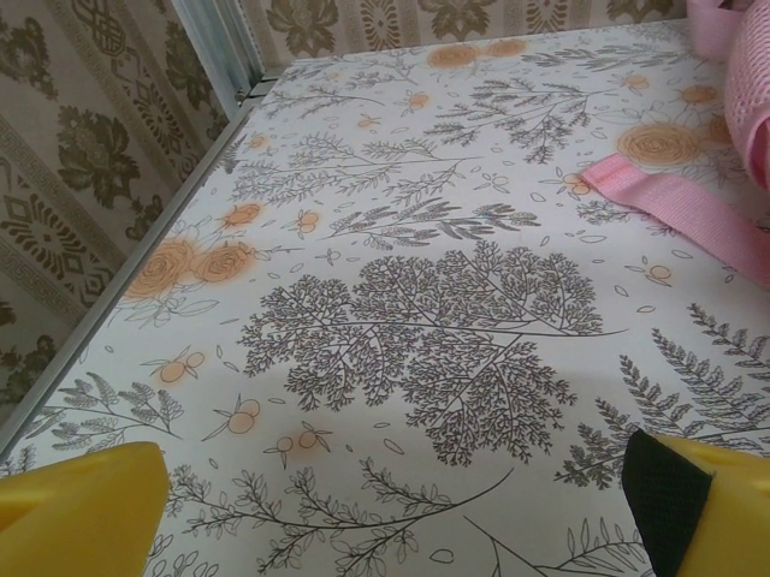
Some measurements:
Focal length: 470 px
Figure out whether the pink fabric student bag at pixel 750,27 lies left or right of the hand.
To reach the pink fabric student bag at pixel 750,27, the hand has to go right.
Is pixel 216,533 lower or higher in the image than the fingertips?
Pixel 216,533 is lower in the image.
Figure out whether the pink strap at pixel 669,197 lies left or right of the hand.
To reach the pink strap at pixel 669,197, the hand has to go right.
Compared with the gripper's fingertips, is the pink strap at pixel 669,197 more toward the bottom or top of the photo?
The pink strap at pixel 669,197 is closer to the top edge than the gripper's fingertips.
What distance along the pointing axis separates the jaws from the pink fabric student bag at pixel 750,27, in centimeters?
Projected onto the approach axis, the distance from the fingertips to the pink fabric student bag at pixel 750,27 comes to 17 cm.
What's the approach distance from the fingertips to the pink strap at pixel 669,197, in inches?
The fingertips would come level with the pink strap at pixel 669,197 after a forward move of 6 in.
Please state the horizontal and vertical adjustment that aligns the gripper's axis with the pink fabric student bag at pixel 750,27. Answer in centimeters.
To line the gripper up with the pink fabric student bag at pixel 750,27 in its own frame, it should move 16 cm right and 9 cm up.
